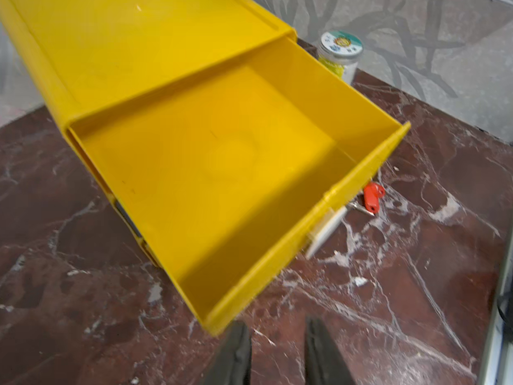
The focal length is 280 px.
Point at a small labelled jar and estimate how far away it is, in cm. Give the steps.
Location: (340, 49)
Edges: (319, 48), (358, 61)
Apparent span = sqrt((358 - 319)^2 + (61 - 48)^2) = 41 px
Physical span: about 7.3 cm
Distance from the camera = focal length * physical span / apparent span = 280 * 7.3 / 41 = 49.9 cm
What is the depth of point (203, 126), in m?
0.256
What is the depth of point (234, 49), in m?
0.218
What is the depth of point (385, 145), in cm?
18.8
